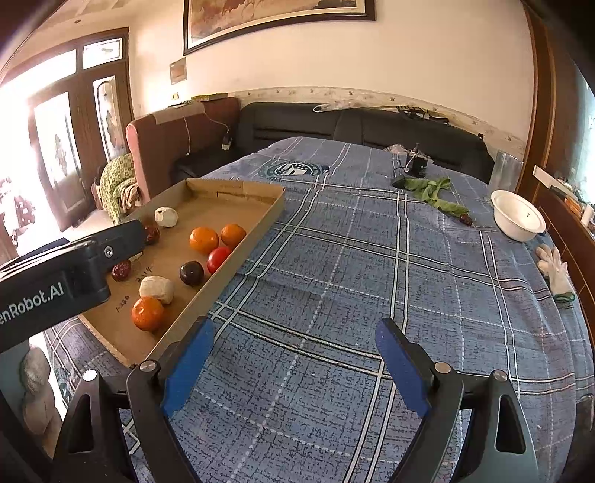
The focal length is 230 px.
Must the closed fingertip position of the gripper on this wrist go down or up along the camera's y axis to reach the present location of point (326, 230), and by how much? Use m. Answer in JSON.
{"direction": "up", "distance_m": 0.072}

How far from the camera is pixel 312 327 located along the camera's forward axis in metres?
0.194

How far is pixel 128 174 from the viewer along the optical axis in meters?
1.500

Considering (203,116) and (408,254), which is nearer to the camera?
(408,254)

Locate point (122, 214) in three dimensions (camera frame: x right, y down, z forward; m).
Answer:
(-1.551, -0.384, 1.622)

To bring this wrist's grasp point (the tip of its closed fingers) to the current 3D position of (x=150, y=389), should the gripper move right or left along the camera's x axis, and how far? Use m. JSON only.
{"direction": "left", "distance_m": 0.049}

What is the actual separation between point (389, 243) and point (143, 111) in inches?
137.47

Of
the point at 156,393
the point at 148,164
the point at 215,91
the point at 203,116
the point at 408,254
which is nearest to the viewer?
the point at 156,393

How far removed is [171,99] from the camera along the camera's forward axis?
74.36 inches

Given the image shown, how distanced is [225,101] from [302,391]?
196.6 cm

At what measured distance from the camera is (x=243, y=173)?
45.9 cm

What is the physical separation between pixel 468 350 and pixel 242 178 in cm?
46.1

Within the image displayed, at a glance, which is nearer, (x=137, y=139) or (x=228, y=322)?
(x=228, y=322)

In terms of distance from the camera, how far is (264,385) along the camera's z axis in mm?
152

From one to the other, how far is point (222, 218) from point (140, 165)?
4.373 ft

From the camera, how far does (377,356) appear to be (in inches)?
6.67

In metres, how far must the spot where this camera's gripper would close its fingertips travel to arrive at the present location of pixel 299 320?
0.074

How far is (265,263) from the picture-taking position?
0.842ft

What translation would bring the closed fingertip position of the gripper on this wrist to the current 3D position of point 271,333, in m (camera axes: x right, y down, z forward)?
(-0.020, 0.030, 0.061)

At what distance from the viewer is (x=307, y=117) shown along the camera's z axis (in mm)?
1280

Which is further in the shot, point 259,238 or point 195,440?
point 259,238

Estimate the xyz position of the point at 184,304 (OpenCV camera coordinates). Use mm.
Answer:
(-106, 46, 201)

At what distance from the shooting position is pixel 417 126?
40.38 inches

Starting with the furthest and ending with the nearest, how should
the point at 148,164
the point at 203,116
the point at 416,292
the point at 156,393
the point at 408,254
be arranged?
the point at 203,116
the point at 148,164
the point at 408,254
the point at 416,292
the point at 156,393

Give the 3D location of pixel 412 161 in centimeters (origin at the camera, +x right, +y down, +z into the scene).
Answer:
(28.9, -23.1, 47.0)

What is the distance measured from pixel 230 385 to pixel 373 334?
0.128 metres

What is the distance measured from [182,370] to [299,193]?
1.168 ft
